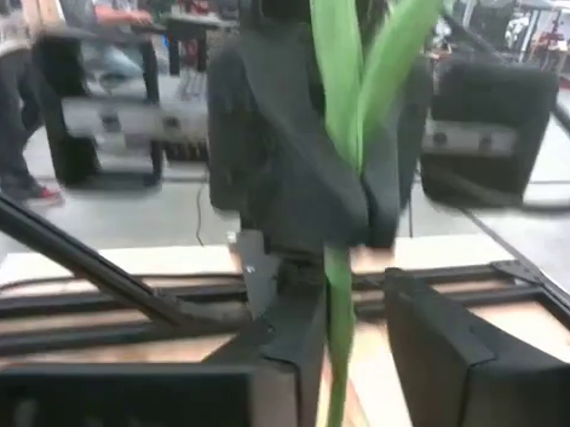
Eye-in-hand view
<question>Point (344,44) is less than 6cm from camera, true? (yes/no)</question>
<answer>No</answer>
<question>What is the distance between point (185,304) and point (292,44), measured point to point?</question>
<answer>distance from point (185,304) to point (292,44) is roughly 36.9cm</answer>
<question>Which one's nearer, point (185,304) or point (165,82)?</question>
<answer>Of point (185,304) and point (165,82), the one in front from the camera's view is point (165,82).</answer>
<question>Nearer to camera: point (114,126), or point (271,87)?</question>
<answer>Measured from the camera, the closer of point (114,126) and point (271,87) is point (271,87).</answer>
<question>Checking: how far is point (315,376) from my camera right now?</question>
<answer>The range from the camera to point (315,376) is 7.6cm.</answer>
